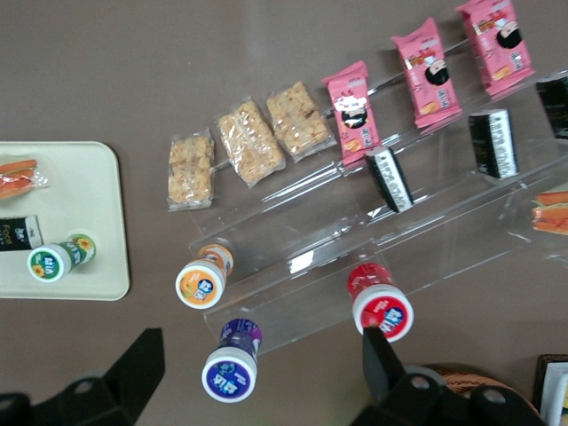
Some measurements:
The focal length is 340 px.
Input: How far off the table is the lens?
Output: 53.3 centimetres.
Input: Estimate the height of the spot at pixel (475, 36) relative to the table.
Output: 6.3 centimetres.
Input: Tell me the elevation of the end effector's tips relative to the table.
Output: 39.3 centimetres.
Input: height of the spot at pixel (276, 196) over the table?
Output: 0.0 centimetres.
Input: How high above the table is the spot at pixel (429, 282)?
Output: 0.0 centimetres.
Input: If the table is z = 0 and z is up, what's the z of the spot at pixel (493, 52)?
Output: 6.7 centimetres.
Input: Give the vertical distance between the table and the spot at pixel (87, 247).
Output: 1.7 centimetres.
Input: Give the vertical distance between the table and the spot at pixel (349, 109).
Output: 6.7 centimetres.
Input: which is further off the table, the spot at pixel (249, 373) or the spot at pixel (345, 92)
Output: The spot at pixel (249, 373).
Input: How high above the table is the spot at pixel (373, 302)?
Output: 23.2 centimetres.
